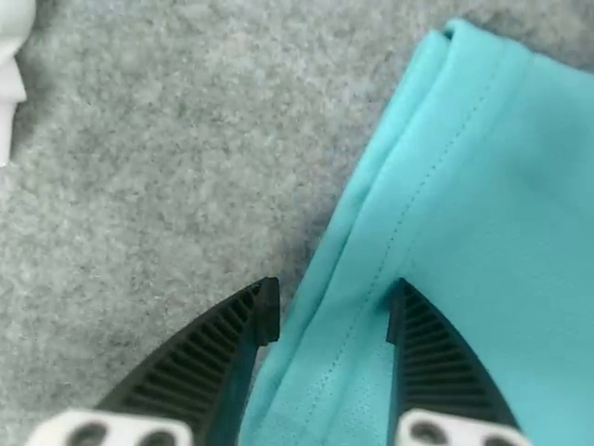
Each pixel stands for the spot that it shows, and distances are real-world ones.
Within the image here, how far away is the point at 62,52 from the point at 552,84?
0.131 metres

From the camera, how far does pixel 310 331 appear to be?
12.4 cm

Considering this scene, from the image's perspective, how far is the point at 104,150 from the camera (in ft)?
0.401

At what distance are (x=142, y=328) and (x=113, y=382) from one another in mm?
24

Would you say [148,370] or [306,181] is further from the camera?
[306,181]

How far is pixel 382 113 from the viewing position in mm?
111

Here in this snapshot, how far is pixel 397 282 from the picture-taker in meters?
0.119

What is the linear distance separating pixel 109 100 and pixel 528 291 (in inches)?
5.06

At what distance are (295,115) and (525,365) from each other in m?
0.096

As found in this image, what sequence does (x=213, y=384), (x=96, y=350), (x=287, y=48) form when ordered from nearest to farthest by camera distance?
(x=213, y=384), (x=287, y=48), (x=96, y=350)

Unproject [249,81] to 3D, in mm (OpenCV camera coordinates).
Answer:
(-15, -38, 113)

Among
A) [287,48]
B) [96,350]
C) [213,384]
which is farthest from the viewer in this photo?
[96,350]

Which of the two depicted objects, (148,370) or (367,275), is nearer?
(148,370)

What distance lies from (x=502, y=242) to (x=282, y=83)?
0.240 feet

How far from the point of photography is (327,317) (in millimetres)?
122

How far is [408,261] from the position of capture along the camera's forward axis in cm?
11.8

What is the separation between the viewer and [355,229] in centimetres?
11.5

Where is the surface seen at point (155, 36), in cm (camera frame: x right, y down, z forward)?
(-4.1, -5.1, 11.4)

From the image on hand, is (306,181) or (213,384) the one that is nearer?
(213,384)

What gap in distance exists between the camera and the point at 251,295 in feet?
0.376

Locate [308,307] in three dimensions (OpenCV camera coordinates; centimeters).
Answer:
(0.1, 2.5, 12.3)

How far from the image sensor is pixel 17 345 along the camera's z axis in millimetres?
142

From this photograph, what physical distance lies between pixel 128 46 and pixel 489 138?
100 mm
